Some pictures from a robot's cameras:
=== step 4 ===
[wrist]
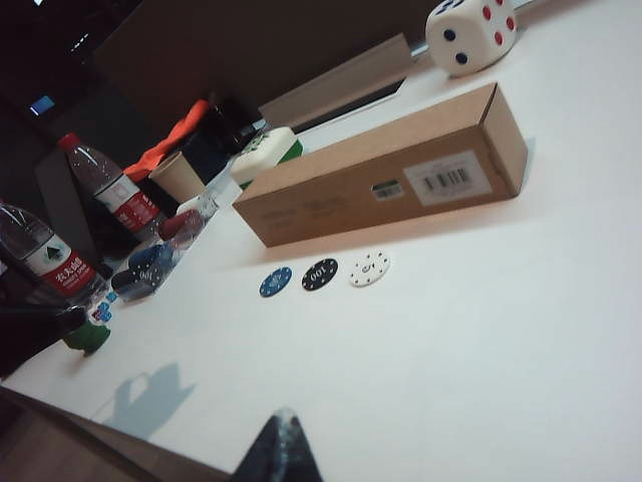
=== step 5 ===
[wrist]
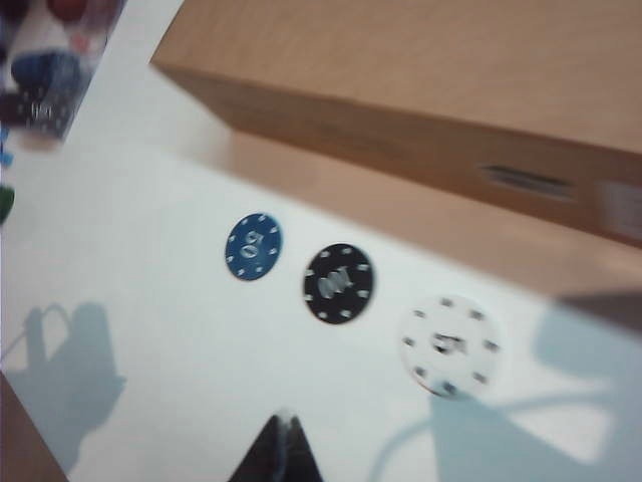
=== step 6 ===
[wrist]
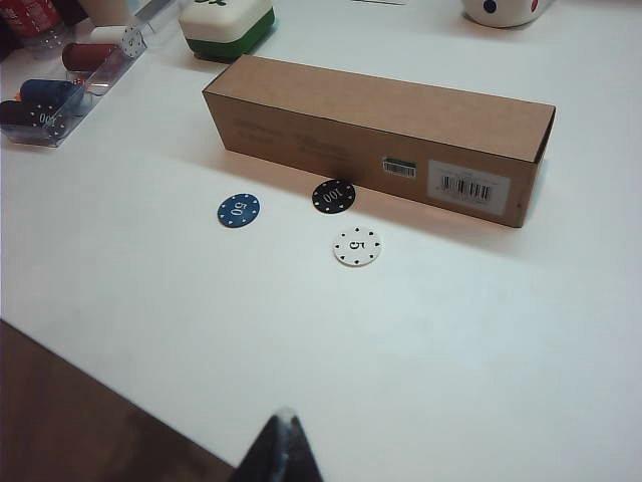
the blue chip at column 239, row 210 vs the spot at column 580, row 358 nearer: The spot at column 580, row 358
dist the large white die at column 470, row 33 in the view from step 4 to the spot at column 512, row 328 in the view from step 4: 41.0 cm
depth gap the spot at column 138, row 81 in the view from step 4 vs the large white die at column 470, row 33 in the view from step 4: 55.9 cm
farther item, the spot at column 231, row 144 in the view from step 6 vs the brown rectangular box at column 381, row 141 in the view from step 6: The spot at column 231, row 144 in the view from step 6
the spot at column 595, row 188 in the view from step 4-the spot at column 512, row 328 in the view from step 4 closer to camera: The spot at column 512, row 328 in the view from step 4
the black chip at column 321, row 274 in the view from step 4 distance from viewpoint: 41.4 cm
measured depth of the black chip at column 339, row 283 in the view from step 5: 21.7 cm
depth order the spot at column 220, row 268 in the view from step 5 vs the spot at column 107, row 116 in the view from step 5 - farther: The spot at column 107, row 116 in the view from step 5
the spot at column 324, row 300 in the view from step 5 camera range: 21.8 cm
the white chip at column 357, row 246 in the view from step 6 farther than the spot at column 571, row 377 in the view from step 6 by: 8.4 cm
